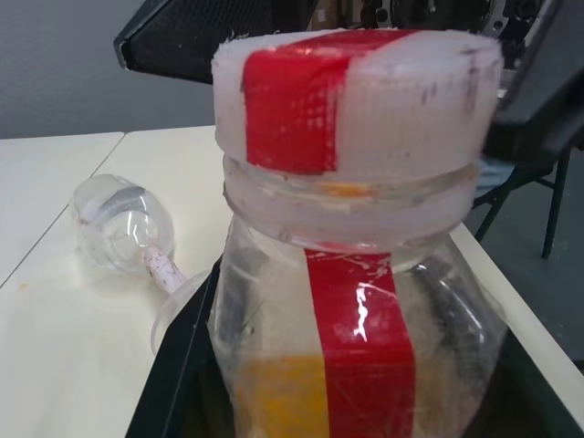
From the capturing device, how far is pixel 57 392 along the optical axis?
21.4cm

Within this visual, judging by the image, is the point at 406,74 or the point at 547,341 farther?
the point at 547,341

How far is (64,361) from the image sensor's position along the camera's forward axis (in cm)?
23.1

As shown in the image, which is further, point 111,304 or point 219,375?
point 111,304

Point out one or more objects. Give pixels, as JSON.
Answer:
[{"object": "wine glass", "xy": [119, 224]}, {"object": "red label strip", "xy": [360, 366]}]

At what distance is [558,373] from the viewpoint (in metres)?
0.22

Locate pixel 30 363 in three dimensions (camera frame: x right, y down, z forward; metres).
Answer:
(-0.171, 0.094, 0.231)

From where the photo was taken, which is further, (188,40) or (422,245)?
(188,40)

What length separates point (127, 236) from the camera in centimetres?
27.5

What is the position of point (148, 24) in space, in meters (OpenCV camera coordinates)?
(-0.030, -0.041, 0.074)

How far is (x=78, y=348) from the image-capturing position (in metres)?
0.24

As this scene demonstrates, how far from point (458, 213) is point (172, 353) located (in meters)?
0.06

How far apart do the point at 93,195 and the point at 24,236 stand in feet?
0.41

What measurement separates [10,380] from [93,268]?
0.329 feet

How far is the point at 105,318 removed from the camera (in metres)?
0.26

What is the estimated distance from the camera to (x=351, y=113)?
0.06m

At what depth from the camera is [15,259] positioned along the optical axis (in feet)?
1.04

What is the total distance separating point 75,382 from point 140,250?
0.317 feet
